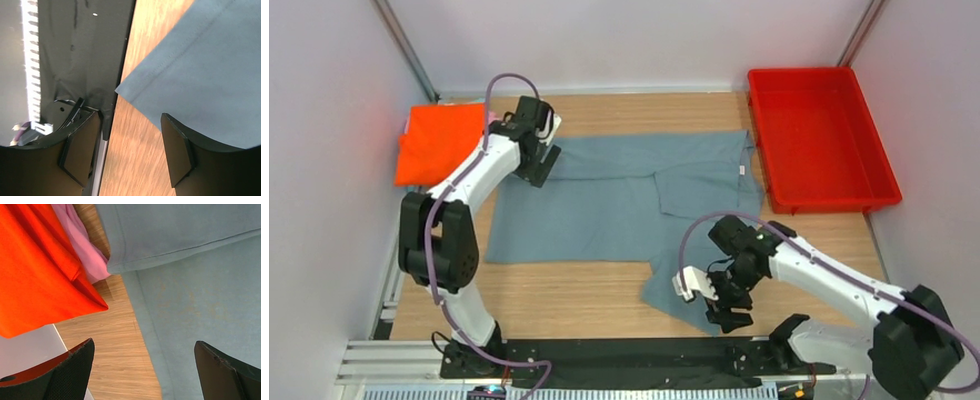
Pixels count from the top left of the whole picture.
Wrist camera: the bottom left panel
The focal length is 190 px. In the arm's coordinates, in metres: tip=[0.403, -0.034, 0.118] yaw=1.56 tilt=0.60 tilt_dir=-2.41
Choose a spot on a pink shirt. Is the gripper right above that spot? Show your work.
Pink shirt: pixel (77, 241)
Going straight down, the gripper lands at: (182, 302)
Offset right in the picture ≈ -0.116 m
Offset up in the picture ≈ 0.068 m
Picture right, in the arm's axes = (cos(yaw), sin(yaw)) = (cos(1.56), sin(1.56)) = (0.011, 1.000)
Picture up, in the arm's axes = (-sin(yaw), cos(yaw)) = (-1.000, 0.011)
Move = offset right * picture right + offset up * picture up = -0.116 * (0.011, 1.000) + 0.068 * (-1.000, 0.011) = (-0.069, -0.115) m
Target = tip + move = (0.403, -0.034) + (-0.069, -0.115) = (0.334, -0.149) m
Length of the move = sqrt((-0.069)^2 + (-0.115)^2) = 0.134 m
Lined up (within 0.02 m)? 0.134 >= 0.02, so no
